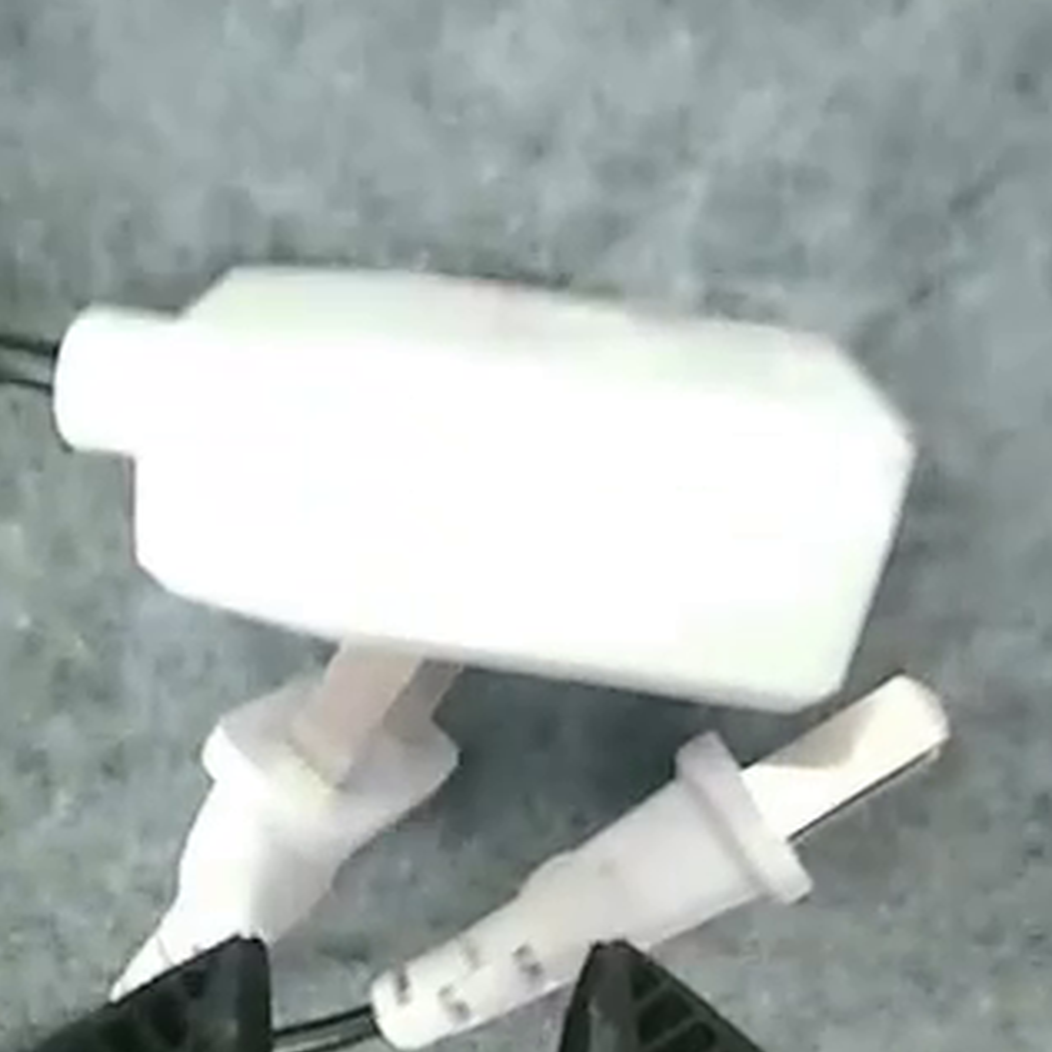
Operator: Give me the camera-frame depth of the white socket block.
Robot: 0.098 metres
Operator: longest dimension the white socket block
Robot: 0.058 metres
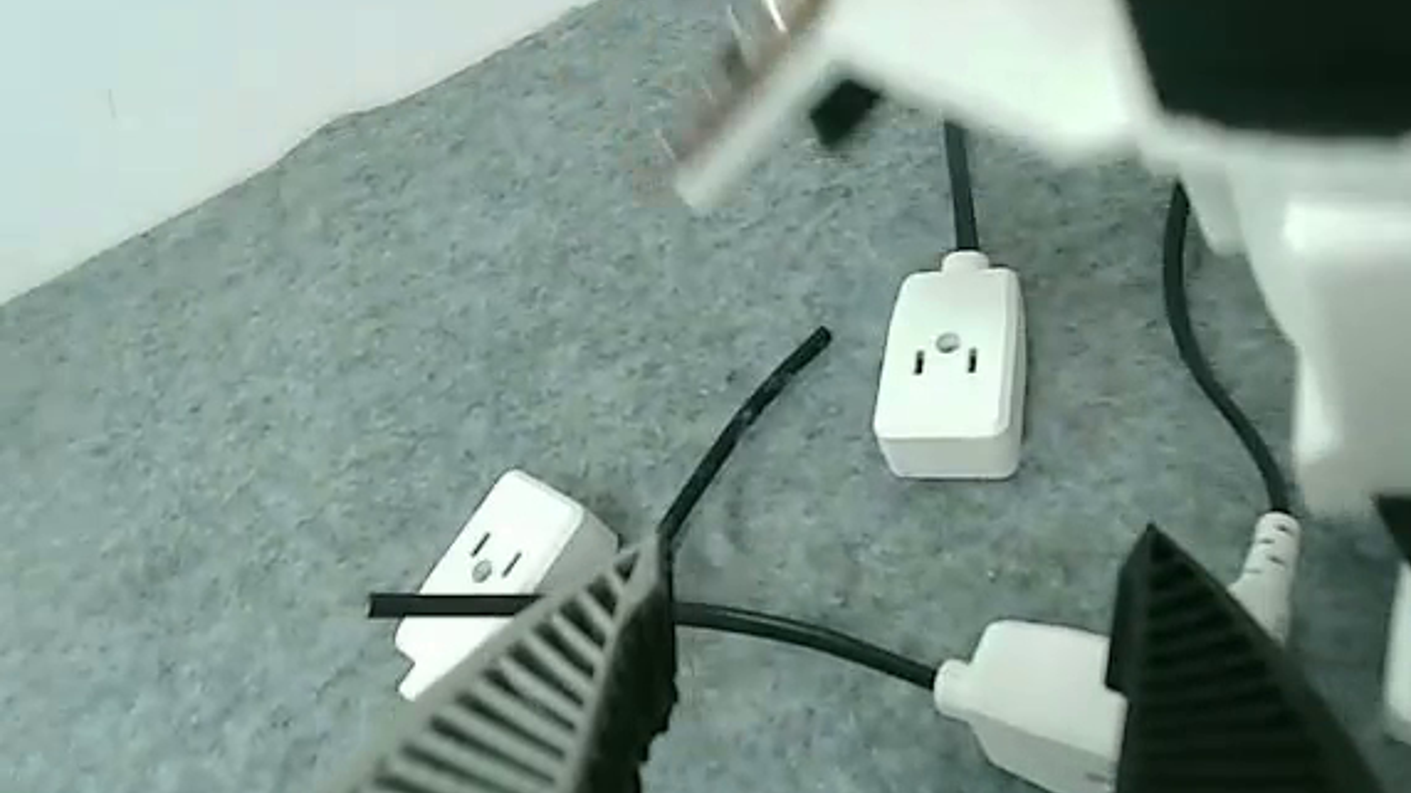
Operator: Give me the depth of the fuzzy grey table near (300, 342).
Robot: 0.373 metres
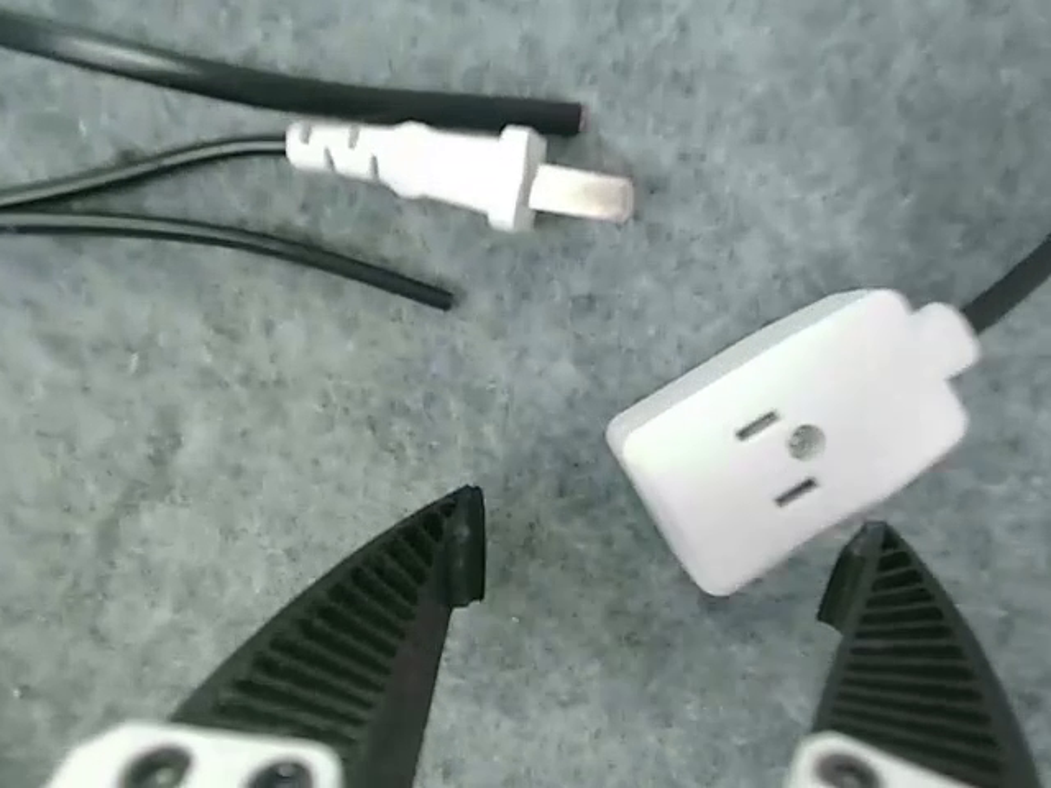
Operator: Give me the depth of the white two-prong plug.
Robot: 0.106 metres
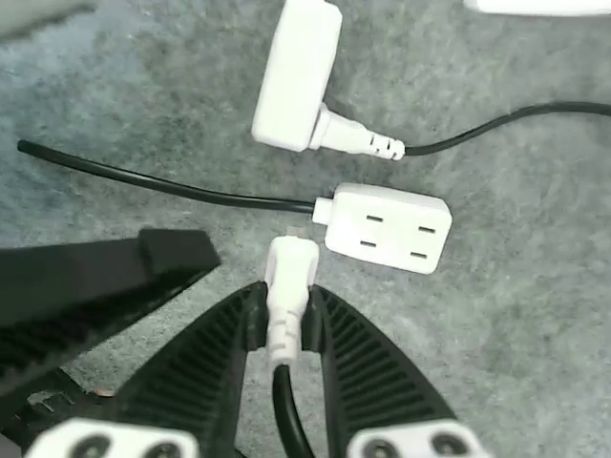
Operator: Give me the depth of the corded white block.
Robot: 0.145 metres
